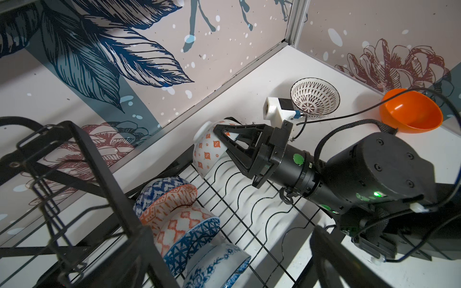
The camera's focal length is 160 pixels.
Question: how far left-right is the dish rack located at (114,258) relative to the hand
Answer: left: 1.9 inches

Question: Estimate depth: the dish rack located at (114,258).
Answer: 2.7 inches

